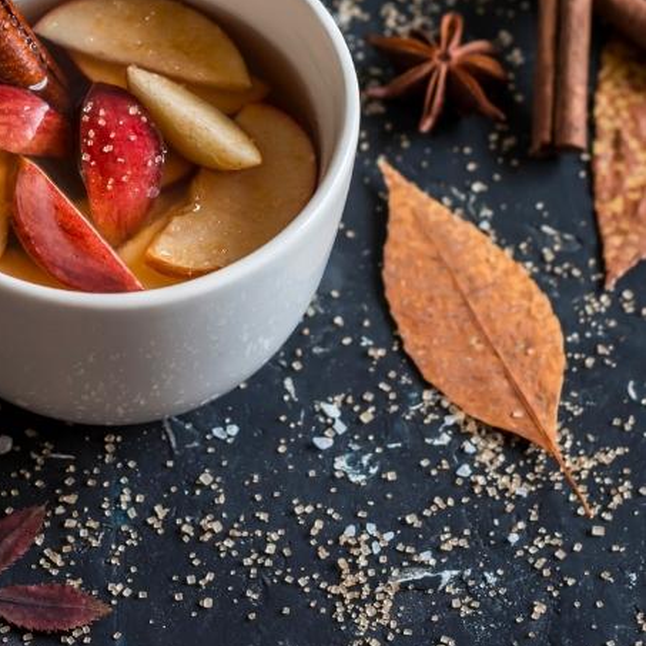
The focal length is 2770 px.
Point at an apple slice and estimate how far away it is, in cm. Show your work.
Pixel: (146, 36)
Endpoints: (47, 12), (244, 63)
Apparent size = √((244 − 47)² + (63 − 12)²) = 203 px
Physical size ≈ 4.6 cm
Distance = focal length × physical size / apparent size = 2770 × 4.6 / 203 = 62.8 cm
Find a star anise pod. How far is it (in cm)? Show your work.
Pixel: (439, 70)
Endpoints: (368, 40), (504, 79)
Apparent size = √((504 − 368)² + (79 − 40)²) = 141 px
Physical size ≈ 3.4 cm
Distance = focal length × physical size / apparent size = 2770 × 3.4 / 141 = 66.8 cm
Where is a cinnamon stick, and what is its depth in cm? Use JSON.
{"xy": [562, 10], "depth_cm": 67.4}
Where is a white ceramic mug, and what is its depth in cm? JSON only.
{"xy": [49, 320], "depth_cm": 55.8}
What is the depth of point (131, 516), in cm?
60.2
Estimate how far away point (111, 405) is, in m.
0.59
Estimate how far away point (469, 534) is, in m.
0.60
